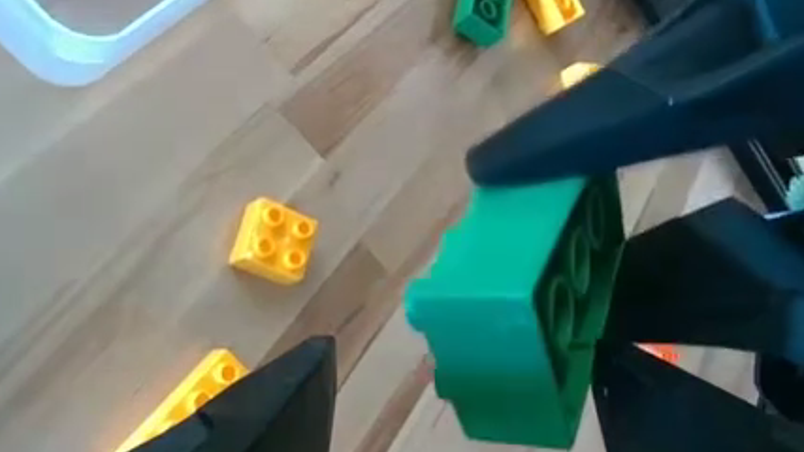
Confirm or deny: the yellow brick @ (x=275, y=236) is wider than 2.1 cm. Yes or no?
Yes

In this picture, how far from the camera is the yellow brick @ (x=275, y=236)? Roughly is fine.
30 cm

